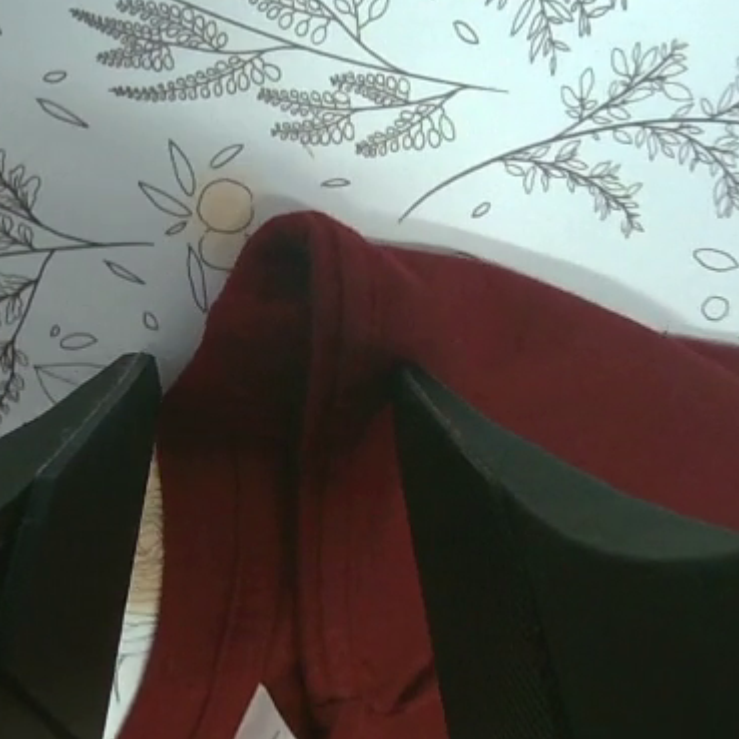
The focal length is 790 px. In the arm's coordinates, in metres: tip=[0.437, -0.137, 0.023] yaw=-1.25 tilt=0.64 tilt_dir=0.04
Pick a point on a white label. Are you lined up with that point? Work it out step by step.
White label: at (271, 725)
Spot straight below the gripper: (267, 376)
Gap right in the picture ≈ 0.001 m
Gap up in the picture ≈ -0.086 m
Picture right, in the arm's axes = (cos(yaw), sin(yaw)) = (cos(-1.25), sin(-1.25)) = (0.315, -0.949)
Picture up, in the arm's axes = (-sin(yaw), cos(yaw)) = (0.949, 0.315)
Move = gap right × picture right + gap up × picture up = 0.001 × (0.315, -0.949) + (-0.086) × (0.949, 0.315) = (-0.081, -0.028) m
Goal = tip + move = (0.437, -0.137) + (-0.081, -0.028) = (0.356, -0.165) m
Length of the move = √((-0.081)² + (-0.028)²) = 0.086 m
Lined up (within 0.02 m)? 0.086 ≥ 0.02, so no
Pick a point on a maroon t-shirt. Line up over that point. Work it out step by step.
Maroon t-shirt: at (293, 583)
Spot straight below the gripper: (267, 376)
Gap right in the picture ≈ 0.005 m
Gap up in the picture ≈ -0.047 m
Picture right, in the arm's axes = (cos(yaw), sin(yaw)) = (cos(-1.25), sin(-1.25)) = (0.315, -0.949)
Picture up, in the arm's axes = (-sin(yaw), cos(yaw)) = (0.949, 0.315)
Move = gap right × picture right + gap up × picture up = 0.005 × (0.315, -0.949) + (-0.047) × (0.949, 0.315) = (-0.043, -0.020) m
Goal = tip + move = (0.437, -0.137) + (-0.043, -0.020) = (0.394, -0.157) m
Length of the move = √((-0.043)² + (-0.020)²) = 0.047 m
Lined up already (within 0.02 m)? 0.047 ≥ 0.02, so no
